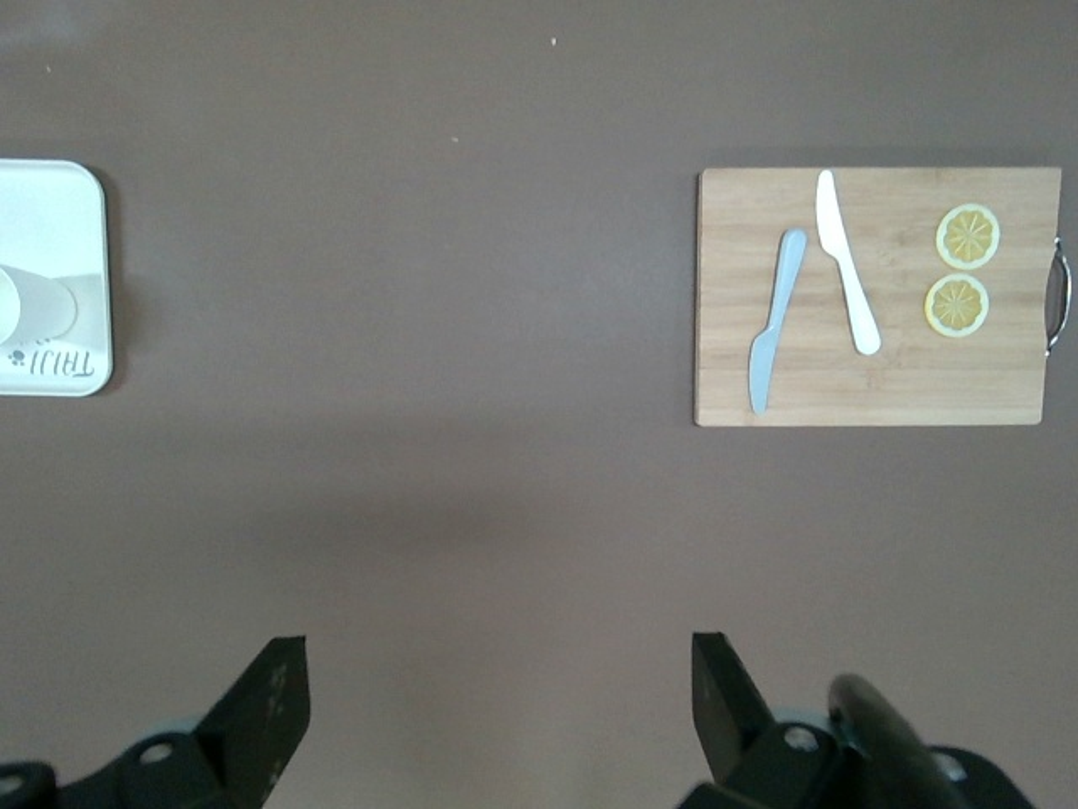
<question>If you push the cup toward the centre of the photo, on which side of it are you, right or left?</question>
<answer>left</answer>
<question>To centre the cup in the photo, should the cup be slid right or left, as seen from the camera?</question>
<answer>right</answer>
